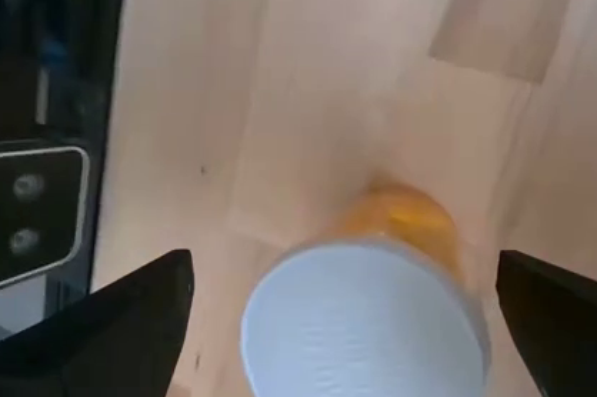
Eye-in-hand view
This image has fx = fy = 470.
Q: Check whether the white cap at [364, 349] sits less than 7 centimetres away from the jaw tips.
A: yes
